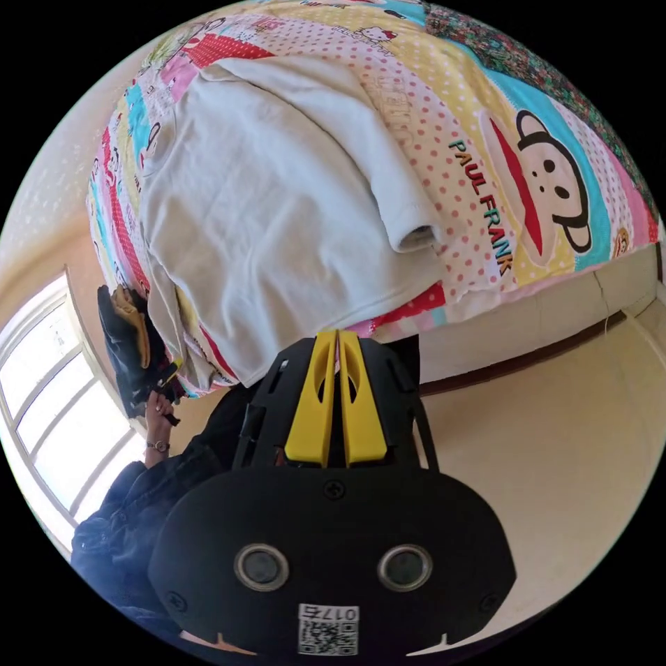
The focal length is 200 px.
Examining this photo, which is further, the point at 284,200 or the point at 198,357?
the point at 198,357

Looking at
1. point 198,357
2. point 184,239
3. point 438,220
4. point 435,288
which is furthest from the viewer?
point 198,357

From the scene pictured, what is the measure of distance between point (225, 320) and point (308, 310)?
0.210m

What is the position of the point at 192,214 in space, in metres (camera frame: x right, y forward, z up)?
(-0.289, 0.298, 0.247)

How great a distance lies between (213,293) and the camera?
1.195 ft

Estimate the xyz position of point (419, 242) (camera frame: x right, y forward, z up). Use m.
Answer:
(0.097, 0.194, 0.101)

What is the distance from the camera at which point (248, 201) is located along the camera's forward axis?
251 millimetres

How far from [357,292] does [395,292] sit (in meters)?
0.051

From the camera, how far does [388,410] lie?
7.0cm

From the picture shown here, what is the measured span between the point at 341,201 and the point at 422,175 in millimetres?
104

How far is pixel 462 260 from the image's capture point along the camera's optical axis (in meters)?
0.197

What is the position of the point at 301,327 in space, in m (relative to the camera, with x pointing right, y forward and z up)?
(-0.051, 0.308, 0.010)

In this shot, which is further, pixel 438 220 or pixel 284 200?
pixel 284 200

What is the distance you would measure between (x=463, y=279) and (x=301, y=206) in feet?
0.750

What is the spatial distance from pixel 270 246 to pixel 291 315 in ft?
0.366

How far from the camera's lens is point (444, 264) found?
206 millimetres

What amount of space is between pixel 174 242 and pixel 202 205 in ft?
0.400

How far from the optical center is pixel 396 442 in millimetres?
59

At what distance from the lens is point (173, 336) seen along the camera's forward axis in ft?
1.498

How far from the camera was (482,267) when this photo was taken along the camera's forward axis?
19.0cm

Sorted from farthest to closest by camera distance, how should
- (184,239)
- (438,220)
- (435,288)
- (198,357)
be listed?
1. (198,357)
2. (184,239)
3. (435,288)
4. (438,220)

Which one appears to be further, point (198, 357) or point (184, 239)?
point (198, 357)

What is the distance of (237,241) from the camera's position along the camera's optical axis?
0.981 ft
